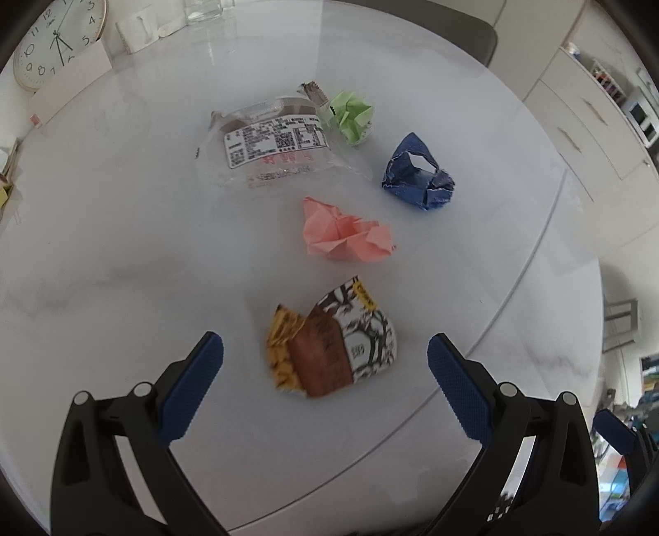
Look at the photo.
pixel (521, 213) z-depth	17.8 cm
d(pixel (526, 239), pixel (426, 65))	27.5 cm
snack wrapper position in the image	(331, 344)
